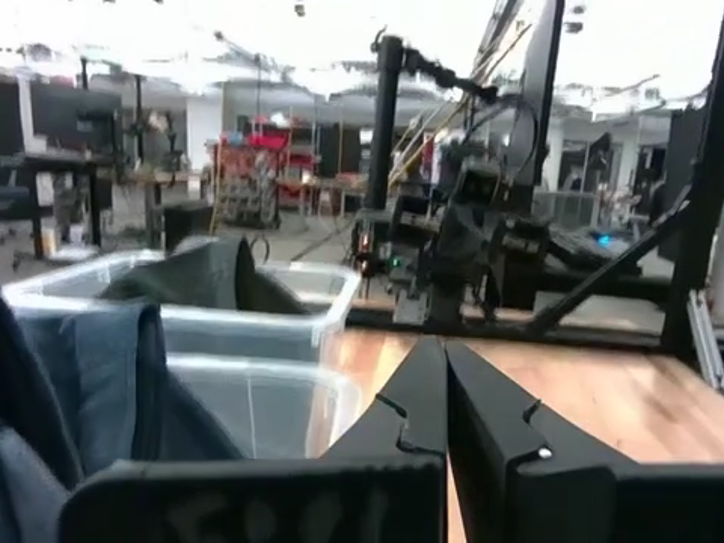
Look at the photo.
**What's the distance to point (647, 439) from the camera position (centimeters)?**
49.1

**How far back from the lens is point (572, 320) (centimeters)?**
81.7

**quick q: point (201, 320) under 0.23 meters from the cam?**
No.

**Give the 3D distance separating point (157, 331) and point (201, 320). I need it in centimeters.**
10.9

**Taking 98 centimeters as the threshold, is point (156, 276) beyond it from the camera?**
No.

